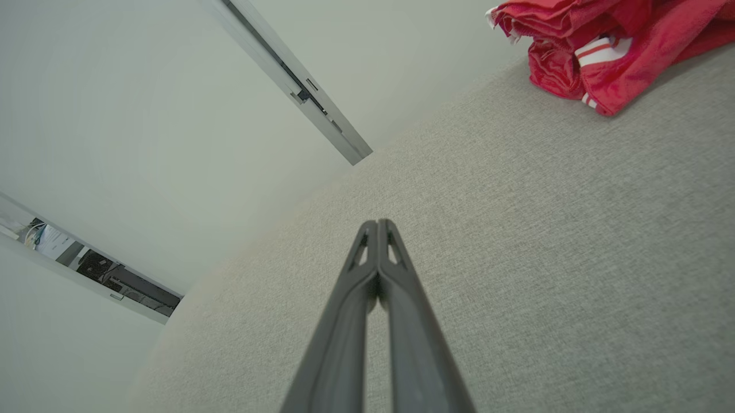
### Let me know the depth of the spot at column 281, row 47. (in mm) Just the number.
649

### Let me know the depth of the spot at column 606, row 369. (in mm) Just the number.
133

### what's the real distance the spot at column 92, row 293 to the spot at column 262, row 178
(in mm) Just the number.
623

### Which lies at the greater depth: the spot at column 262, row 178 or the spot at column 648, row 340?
spot at column 262, row 178

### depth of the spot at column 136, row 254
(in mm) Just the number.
1046

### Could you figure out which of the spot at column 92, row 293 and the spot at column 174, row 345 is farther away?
spot at column 92, row 293

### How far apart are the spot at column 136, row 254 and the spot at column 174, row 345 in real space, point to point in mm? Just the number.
797

